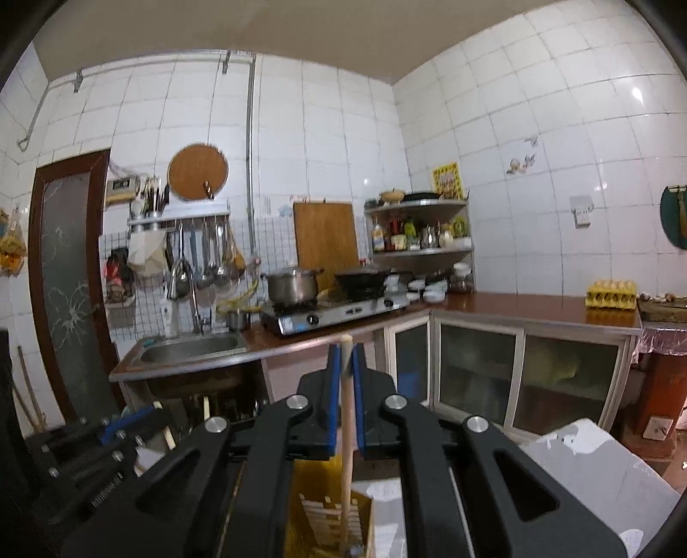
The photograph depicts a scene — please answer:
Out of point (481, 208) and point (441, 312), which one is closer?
point (441, 312)

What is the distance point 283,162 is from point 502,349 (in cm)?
161.7

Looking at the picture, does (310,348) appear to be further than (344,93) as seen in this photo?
No

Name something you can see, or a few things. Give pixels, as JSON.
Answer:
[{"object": "yellow holder", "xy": [331, 520]}]

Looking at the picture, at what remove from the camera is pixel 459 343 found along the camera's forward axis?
1252mm

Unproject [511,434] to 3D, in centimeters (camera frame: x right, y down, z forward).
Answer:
(81.7, 74.6, 94.6)

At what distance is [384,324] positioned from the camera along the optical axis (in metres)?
1.21

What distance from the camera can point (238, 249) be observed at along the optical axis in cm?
140.0

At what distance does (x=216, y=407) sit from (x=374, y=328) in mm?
839

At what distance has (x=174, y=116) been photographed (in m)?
1.13

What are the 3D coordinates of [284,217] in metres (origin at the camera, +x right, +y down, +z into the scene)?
(-0.366, -0.388, 1.543)

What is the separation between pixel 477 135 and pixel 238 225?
167.9 centimetres

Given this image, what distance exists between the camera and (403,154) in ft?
6.78

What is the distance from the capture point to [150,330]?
1.14 meters

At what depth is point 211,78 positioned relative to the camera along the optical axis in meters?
1.22

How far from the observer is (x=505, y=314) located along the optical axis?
1.02m

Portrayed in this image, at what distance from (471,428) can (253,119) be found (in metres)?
1.84

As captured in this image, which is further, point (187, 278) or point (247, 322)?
point (247, 322)
